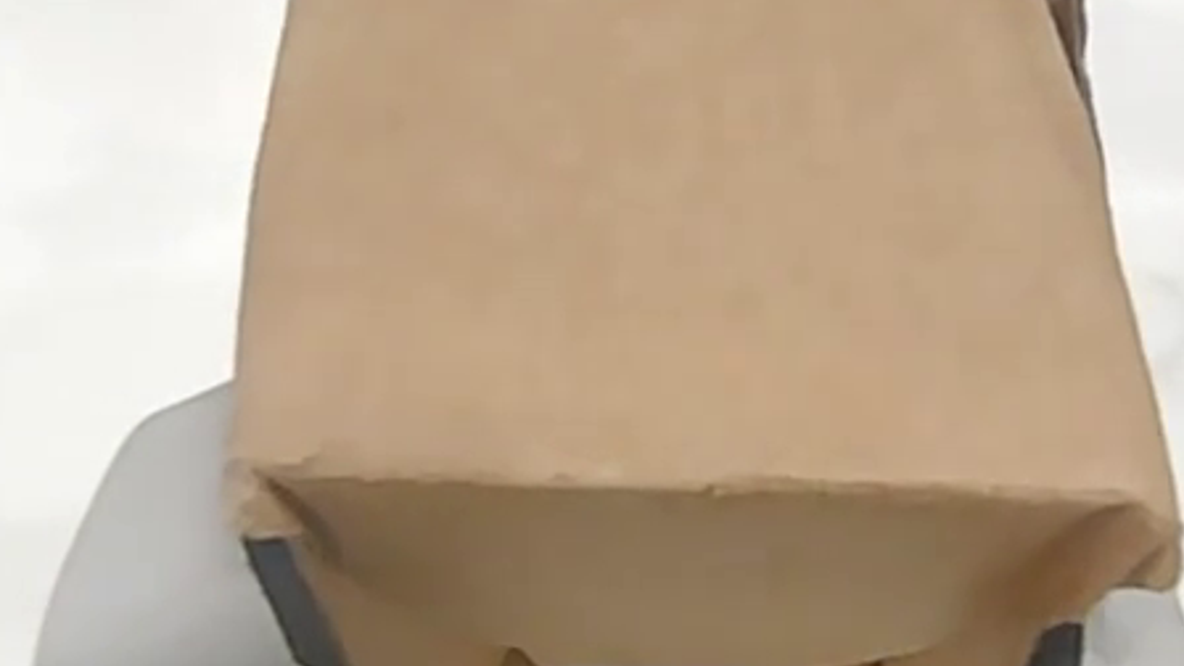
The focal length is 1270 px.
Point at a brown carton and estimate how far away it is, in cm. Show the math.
Location: (701, 395)
Opposite edges: (241, 335), (1152, 389)
Apparent size = √((1152 − 241)² + (389 − 335)²) = 913 px
Actual size ≈ 7.7 cm
Distance = focal length × actual size ÷ apparent size = 1270 × 7.7 ÷ 913 = 10.7 cm
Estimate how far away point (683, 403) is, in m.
0.10
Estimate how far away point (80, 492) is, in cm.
28.4
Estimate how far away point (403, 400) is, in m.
0.10
